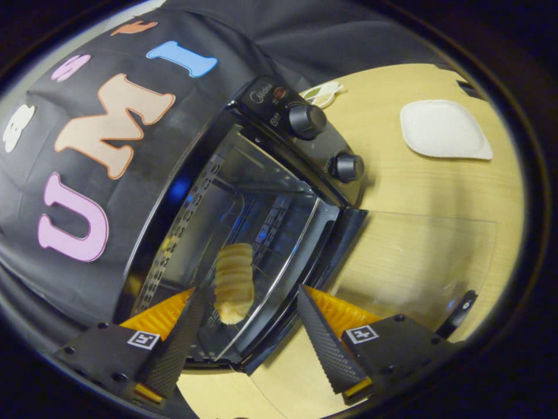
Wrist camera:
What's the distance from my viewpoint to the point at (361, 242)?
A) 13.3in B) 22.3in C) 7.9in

C

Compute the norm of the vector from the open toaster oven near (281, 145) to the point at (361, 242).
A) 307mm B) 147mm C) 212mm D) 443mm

B

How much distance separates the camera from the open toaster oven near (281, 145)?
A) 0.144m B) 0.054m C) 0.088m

A

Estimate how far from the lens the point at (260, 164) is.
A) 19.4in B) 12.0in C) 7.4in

C

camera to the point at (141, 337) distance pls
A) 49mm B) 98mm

A

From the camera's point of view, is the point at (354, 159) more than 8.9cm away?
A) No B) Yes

B

